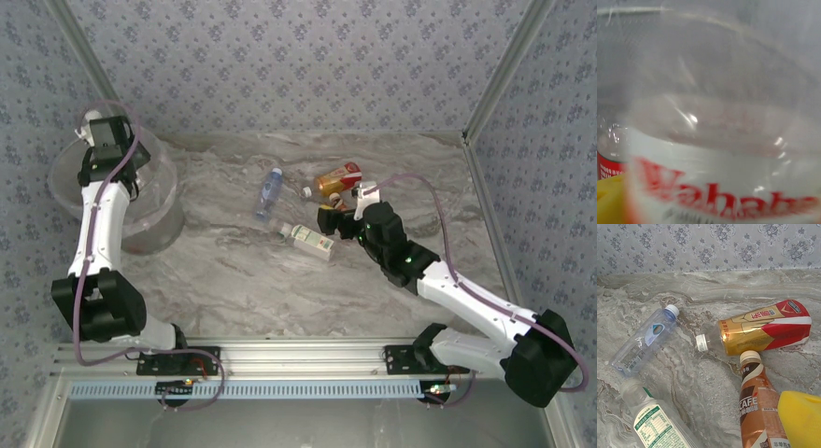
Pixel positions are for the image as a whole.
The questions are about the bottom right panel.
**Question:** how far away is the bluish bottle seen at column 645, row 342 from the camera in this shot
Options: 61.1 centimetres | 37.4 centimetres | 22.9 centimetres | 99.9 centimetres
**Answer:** 37.4 centimetres

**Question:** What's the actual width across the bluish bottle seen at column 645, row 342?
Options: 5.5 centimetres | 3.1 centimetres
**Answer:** 5.5 centimetres

